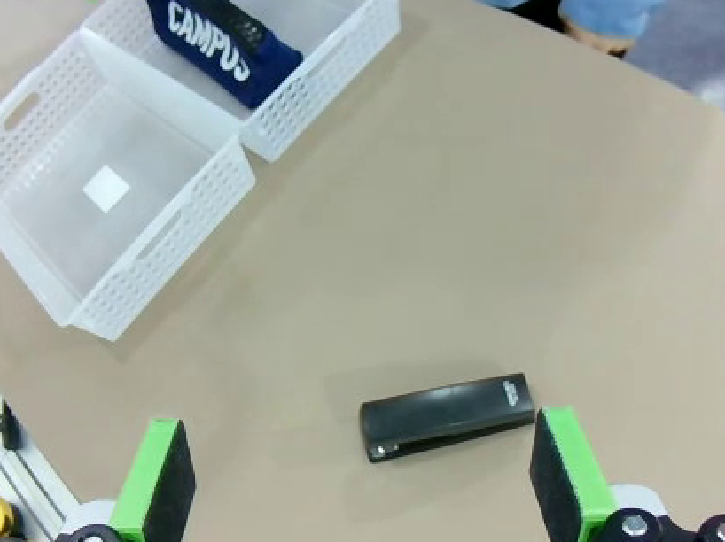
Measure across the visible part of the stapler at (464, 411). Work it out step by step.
Actual size ≈ 11.3 cm
Endpoints: (360, 434), (530, 397)
Size in the image = √((530 - 360)² + (434 - 397)²) = 174 px
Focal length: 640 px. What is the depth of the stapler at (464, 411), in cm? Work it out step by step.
Depth = focal length · actual size / size in the image = 640 · 11.3 / 174 = 41.6 cm
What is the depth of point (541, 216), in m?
0.494
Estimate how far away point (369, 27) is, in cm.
56.5
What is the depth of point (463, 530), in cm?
40.3
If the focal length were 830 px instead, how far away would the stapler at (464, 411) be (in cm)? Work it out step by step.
Depth = focal length · actual size / size in the image = 830 · 11.3 / 174 = 53.9 cm
